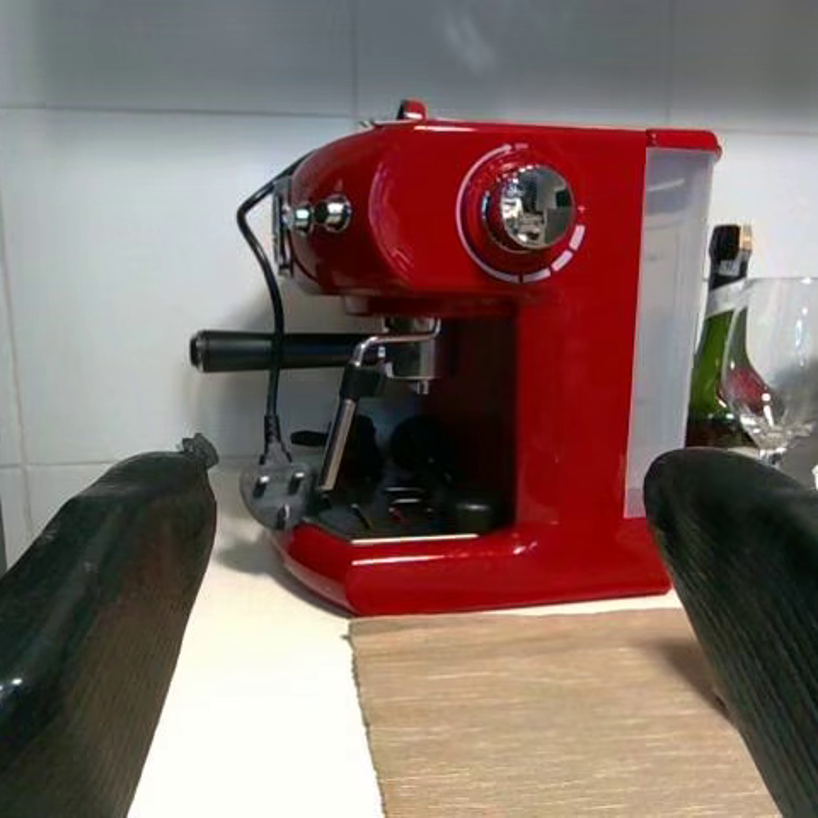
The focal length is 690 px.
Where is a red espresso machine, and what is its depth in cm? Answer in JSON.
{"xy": [493, 341], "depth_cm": 39.3}
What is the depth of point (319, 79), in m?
0.518
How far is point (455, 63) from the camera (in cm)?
53.5
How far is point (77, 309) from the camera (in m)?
0.508
